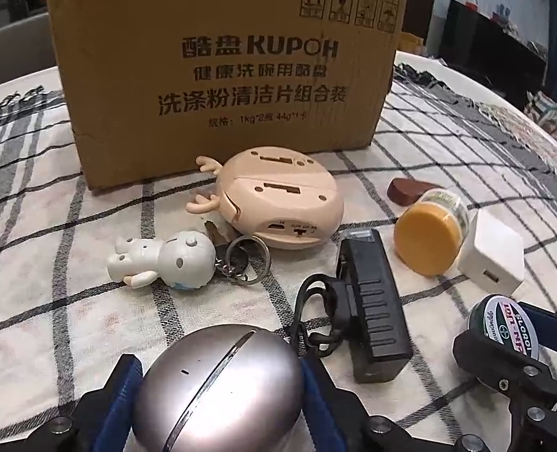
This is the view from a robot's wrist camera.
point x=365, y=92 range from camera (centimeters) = 23.7
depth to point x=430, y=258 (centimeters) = 17.6
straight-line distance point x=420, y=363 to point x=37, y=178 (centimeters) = 28.2
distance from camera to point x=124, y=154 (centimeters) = 18.6
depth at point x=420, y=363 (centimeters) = 14.4
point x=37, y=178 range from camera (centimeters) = 20.7
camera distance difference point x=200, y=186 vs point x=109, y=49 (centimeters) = 7.7
